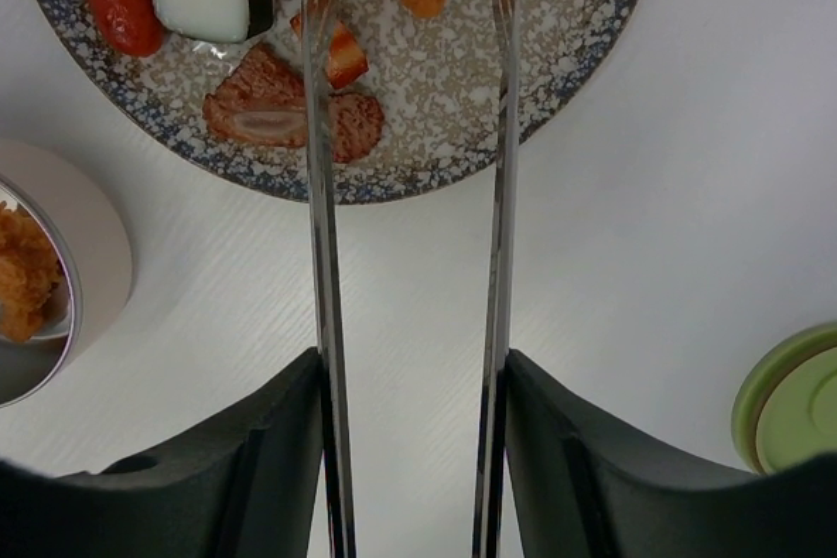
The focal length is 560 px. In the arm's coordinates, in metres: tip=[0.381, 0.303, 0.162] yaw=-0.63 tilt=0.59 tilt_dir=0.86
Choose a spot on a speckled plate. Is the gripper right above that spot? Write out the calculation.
Speckled plate: at (433, 75)
Where the gripper would land: (399, 241)
Error right in the image ≈ 0.017 m
Error up in the image ≈ 0.082 m
Image right, in the arm's axes = (cos(yaw), sin(yaw)) = (cos(-0.63), sin(-0.63)) = (0.808, -0.589)
Image up, in the arm's axes = (-sin(yaw), cos(yaw)) = (0.589, 0.808)
Move = error right × image right + error up × image up = 0.017 × (0.808, -0.589) + 0.082 × (0.589, 0.808) = (0.062, 0.056) m
Goal = tip + move = (0.381, 0.303) + (0.062, 0.056) = (0.443, 0.359) m
Distance to move = √(0.062² + 0.056²) = 0.084 m
Lined up (within 0.02 m)? 0.084 ≥ 0.02, so no
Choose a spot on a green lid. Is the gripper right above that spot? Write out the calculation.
Green lid: at (800, 403)
Where the gripper would land: (399, 241)
Error right in the image ≈ 0.236 m
Error up in the image ≈ -0.100 m
Image right, in the arm's axes = (cos(yaw), sin(yaw)) = (cos(-0.63), sin(-0.63)) = (0.808, -0.589)
Image up, in the arm's axes = (-sin(yaw), cos(yaw)) = (0.589, 0.808)
Move = error right × image right + error up × image up = 0.236 × (0.808, -0.589) + (-0.100) × (0.589, 0.808) = (0.132, -0.220) m
Goal = tip + move = (0.381, 0.303) + (0.132, -0.220) = (0.513, 0.083) m
Distance to move = √(0.132² + (-0.220)²) = 0.257 m
Lined up (within 0.02 m)? 0.257 ≥ 0.02, so no
